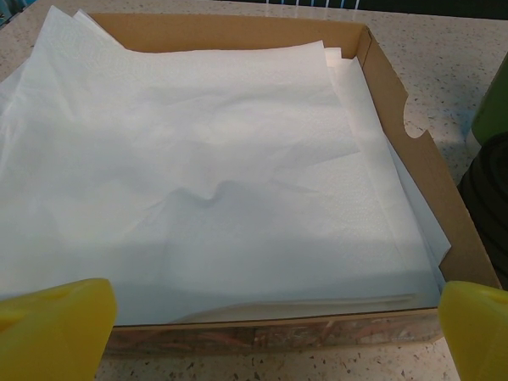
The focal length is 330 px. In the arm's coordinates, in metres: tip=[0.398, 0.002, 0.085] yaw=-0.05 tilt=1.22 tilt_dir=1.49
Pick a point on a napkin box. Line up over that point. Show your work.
Napkin box: pixel (149, 33)
Going straight down, the gripper lands at: (269, 331)
Error right in the picture ~ -0.095 m
Error up in the picture ~ 0.205 m
Picture right, in the arm's axes = (cos(yaw), sin(yaw)) = (cos(-0.05), sin(-0.05)) = (0.999, -0.050)
Picture up, in the arm's axes = (-sin(yaw), cos(yaw)) = (0.050, 0.999)
Move = error right * picture right + error up * picture up = -0.095 * (0.999, -0.050) + 0.205 * (0.050, 0.999) = (-0.085, 0.210) m
New position = tip + move = (0.398, 0.002) + (-0.085, 0.210) = (0.313, 0.212) m
Length of the move = sqrt((-0.085)**2 + 0.210**2) = 0.227 m
Lined up before the move (within 0.02 m)? 0.227 >= 0.02, so no
